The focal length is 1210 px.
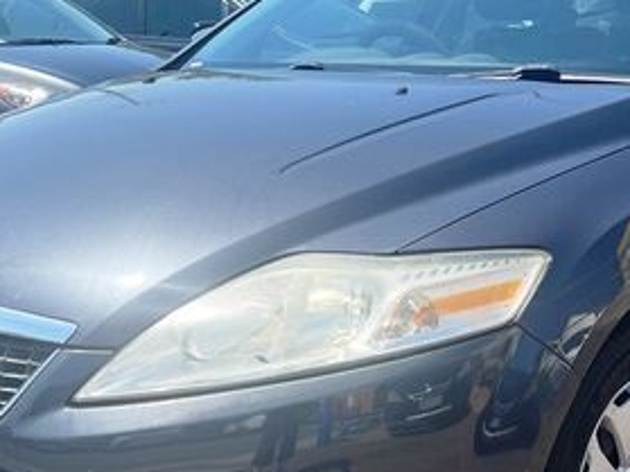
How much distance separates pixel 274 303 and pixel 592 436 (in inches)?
26.6

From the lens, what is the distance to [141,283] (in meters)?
2.01

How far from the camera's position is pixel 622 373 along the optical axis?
7.35 feet

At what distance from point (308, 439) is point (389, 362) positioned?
0.58ft

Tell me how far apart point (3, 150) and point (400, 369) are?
116 centimetres

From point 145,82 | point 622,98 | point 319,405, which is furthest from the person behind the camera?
point 145,82

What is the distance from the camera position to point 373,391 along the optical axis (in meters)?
1.89

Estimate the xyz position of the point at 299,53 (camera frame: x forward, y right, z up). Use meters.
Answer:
(3.36, -0.04, 0.50)

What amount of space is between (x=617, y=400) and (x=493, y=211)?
0.48m

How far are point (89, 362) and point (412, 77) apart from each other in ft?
4.09

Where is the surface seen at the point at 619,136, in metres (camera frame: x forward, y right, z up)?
(2.44, 0.62, 0.20)

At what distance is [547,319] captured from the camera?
204cm

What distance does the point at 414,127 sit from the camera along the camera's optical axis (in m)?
2.43

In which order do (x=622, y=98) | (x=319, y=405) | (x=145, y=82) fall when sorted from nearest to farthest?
1. (x=319, y=405)
2. (x=622, y=98)
3. (x=145, y=82)

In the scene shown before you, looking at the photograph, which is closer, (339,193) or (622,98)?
(339,193)

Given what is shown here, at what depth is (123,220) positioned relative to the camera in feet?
7.13

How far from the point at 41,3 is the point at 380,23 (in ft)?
15.3

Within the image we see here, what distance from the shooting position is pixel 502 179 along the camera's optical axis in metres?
2.22

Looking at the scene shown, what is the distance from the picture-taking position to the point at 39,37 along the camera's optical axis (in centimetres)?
718

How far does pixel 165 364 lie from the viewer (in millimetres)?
1933

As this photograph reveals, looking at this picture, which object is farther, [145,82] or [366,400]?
[145,82]

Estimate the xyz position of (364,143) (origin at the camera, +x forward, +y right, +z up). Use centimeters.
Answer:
(236, 10, 18)

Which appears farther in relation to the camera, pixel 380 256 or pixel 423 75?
pixel 423 75
